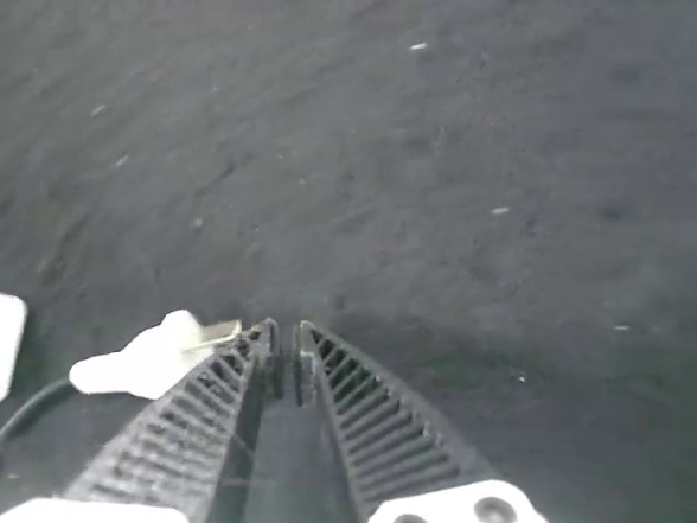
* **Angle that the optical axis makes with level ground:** 77°
